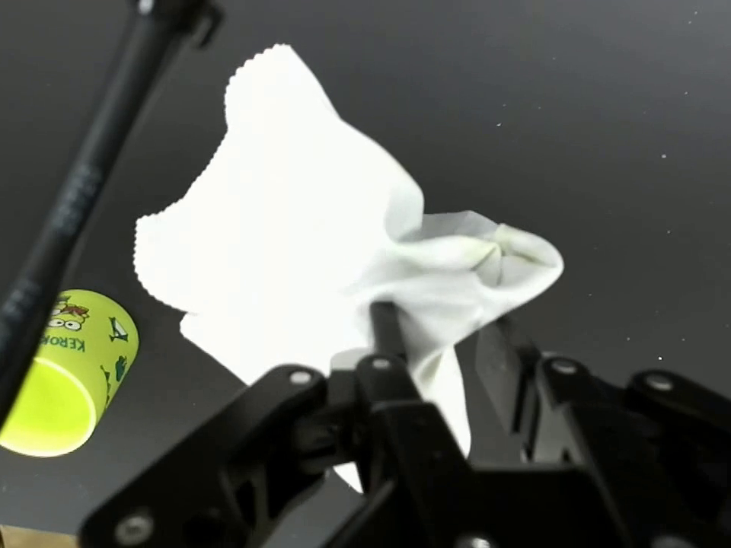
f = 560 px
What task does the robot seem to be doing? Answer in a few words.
Handling or folding a cloth.
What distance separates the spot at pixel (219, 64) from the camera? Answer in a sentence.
The estimated depth of the spot at pixel (219, 64) from the camera is 37.4 cm.
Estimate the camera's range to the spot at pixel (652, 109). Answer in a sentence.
The spot at pixel (652, 109) is at a depth of 39.8 cm.
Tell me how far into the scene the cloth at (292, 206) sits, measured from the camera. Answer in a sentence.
Measured from the camera, the cloth at (292, 206) is 18.0 cm away.
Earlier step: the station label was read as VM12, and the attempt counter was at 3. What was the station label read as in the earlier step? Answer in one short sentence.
The station label was read as VM12.
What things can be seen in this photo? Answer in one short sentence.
A white cloth, a yellow-green cup with cartoon pictures, a dark surface, a black cable and a black gripper are in view.
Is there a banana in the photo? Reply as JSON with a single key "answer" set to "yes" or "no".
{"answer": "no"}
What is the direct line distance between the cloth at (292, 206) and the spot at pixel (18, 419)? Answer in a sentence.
In the real scene, the cloth at (292, 206) and the spot at pixel (18, 419) are separated by 32.7 cm, point to point.
